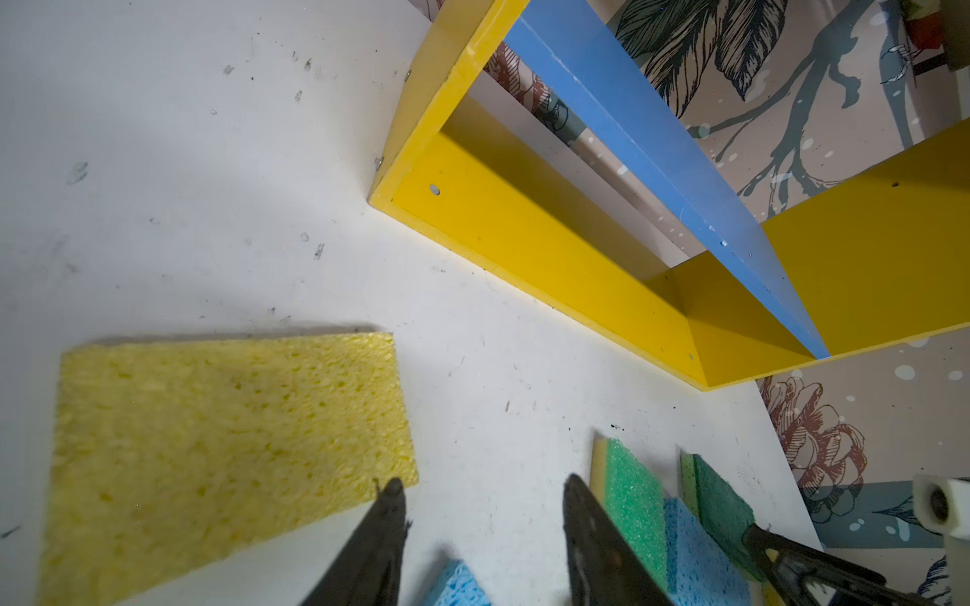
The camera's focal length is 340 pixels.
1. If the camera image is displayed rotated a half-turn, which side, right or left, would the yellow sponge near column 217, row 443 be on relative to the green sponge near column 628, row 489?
right
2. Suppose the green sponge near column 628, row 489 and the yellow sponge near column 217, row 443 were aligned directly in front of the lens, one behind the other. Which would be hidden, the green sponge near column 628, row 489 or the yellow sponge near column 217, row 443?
the green sponge
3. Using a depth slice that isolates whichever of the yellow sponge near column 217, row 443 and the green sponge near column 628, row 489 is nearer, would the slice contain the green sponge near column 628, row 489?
no
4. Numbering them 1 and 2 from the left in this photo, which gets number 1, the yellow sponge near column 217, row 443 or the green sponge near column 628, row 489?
the yellow sponge
